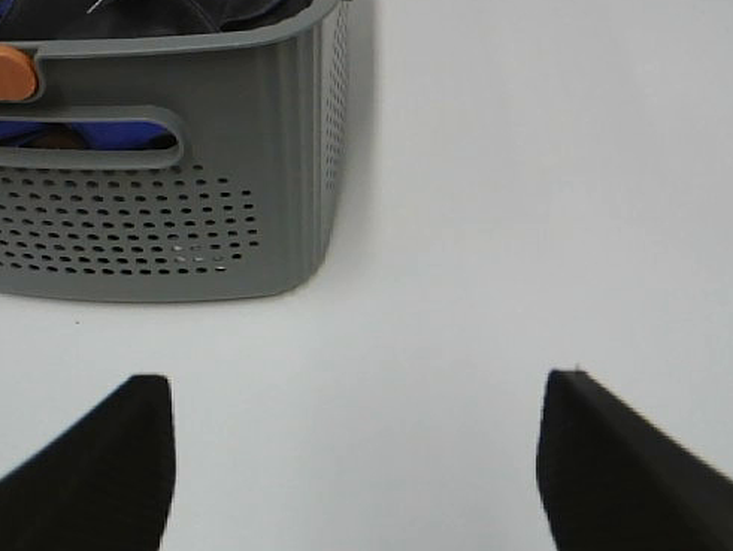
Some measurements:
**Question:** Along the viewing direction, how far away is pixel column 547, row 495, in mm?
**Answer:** 120 mm

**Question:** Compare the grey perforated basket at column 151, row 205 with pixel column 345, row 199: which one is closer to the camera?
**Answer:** the grey perforated basket at column 151, row 205

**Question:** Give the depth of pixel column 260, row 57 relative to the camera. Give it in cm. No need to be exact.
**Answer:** 30 cm

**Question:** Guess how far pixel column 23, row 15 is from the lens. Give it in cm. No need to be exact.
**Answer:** 44 cm

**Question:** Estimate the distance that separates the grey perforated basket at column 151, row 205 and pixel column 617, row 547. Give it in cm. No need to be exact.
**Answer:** 31 cm

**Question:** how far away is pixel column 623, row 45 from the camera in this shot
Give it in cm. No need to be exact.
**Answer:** 62 cm

